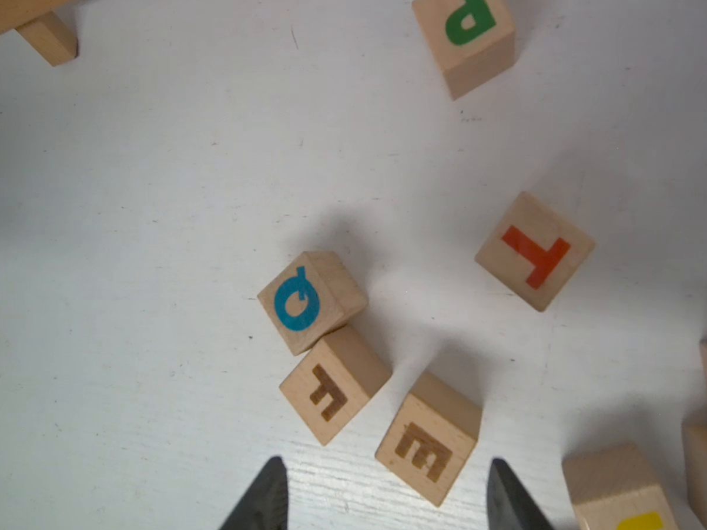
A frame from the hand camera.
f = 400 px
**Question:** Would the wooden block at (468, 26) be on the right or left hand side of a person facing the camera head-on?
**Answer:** left

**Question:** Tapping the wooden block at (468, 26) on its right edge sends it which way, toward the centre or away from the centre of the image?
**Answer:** toward the centre

